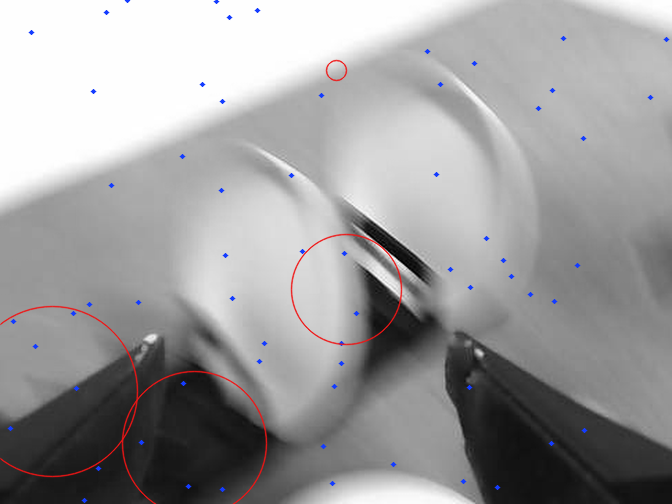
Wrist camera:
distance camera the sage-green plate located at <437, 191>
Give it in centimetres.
Roughly 54.9 cm.

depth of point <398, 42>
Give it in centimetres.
Maybe 98.7 cm.

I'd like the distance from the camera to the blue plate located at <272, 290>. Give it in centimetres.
Approximately 51.0 cm.

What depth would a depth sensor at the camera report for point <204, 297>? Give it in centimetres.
That's 53.0 cm.

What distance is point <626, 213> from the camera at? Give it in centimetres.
That's 65.8 cm.

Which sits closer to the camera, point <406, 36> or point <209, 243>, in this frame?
That would be point <209, 243>.

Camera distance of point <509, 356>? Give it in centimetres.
54.4 cm.

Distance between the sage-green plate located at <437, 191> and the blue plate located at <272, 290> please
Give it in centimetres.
Roughly 16.7 cm.

